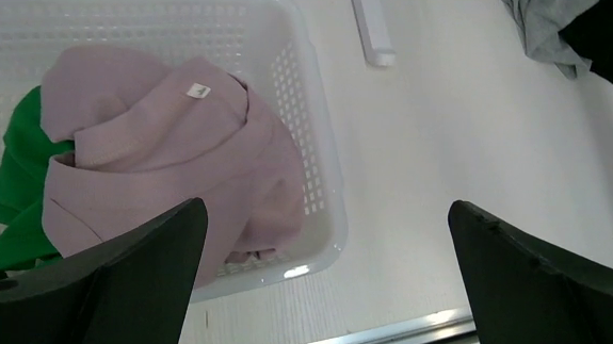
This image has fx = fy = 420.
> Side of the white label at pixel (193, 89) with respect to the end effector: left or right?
That's left.
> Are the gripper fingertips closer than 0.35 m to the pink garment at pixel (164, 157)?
yes
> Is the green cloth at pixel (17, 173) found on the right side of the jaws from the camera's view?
no
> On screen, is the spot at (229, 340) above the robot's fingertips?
No.
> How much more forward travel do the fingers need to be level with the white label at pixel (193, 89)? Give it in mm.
162 mm along the approach axis.
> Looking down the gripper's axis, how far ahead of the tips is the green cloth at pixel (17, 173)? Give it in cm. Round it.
I'd say 10 cm.
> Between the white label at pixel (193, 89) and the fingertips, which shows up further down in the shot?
In the shot, the fingertips appear further down.
